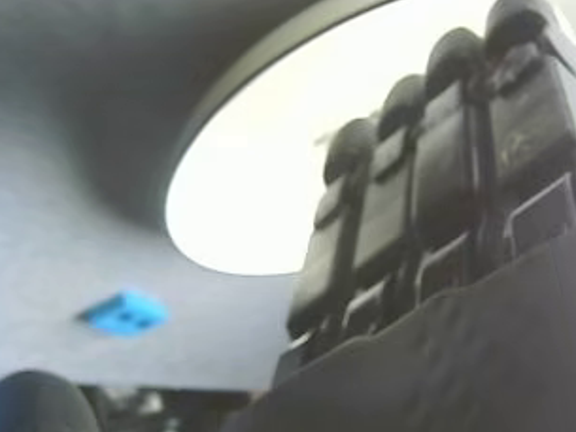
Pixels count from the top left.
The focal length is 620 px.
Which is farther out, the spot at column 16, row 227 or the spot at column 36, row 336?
spot at column 36, row 336

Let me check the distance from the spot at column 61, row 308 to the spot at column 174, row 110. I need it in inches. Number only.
5.7

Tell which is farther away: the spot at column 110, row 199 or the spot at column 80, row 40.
spot at column 110, row 199

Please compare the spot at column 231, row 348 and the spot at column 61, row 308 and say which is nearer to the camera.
spot at column 61, row 308

